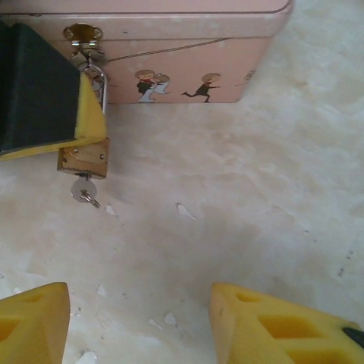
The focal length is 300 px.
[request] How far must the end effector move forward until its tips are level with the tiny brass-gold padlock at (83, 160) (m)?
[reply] 0.094 m
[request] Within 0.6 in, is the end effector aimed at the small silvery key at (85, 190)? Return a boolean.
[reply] False
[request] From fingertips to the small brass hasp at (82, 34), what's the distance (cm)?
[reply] 14.9 cm
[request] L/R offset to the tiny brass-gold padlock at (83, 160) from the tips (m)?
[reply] 0.032 m left
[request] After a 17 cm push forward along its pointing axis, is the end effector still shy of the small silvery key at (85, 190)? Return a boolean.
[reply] False
